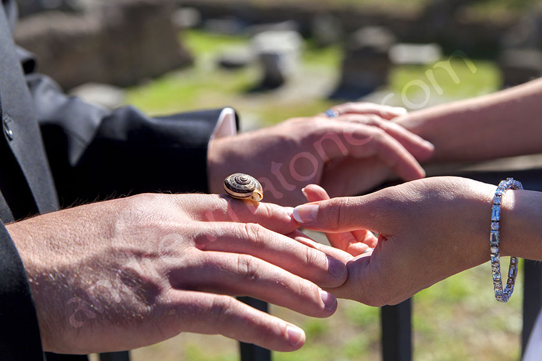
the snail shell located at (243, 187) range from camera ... 484 mm
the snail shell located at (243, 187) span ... 24 mm
